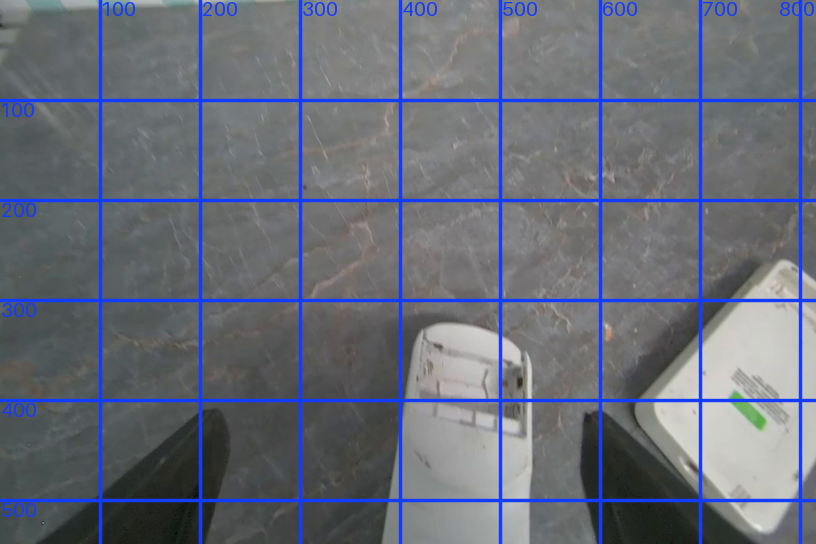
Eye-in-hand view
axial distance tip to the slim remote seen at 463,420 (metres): 0.042
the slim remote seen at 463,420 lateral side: right
